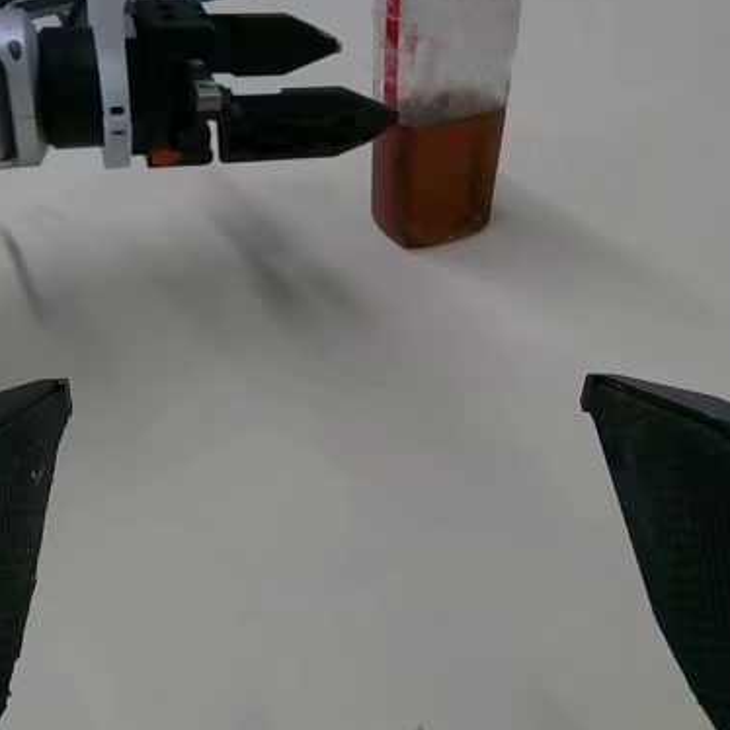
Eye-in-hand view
width check, the drink at (432, 168) vs 100 millimeters: is it wider
Yes or no? Answer: no
What's the distance to the drink at (432, 168) from the camera position? Answer: about 359 millimeters
